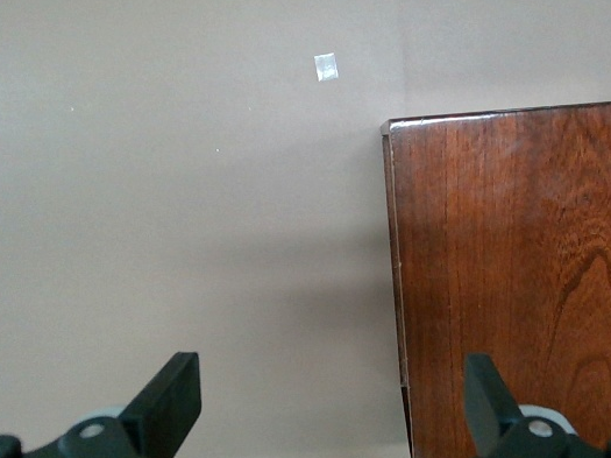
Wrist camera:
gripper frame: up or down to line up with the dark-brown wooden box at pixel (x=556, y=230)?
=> up
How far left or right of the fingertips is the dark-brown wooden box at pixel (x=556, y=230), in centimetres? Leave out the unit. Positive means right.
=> 16.3
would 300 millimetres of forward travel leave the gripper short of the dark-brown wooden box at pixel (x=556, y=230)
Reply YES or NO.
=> NO.
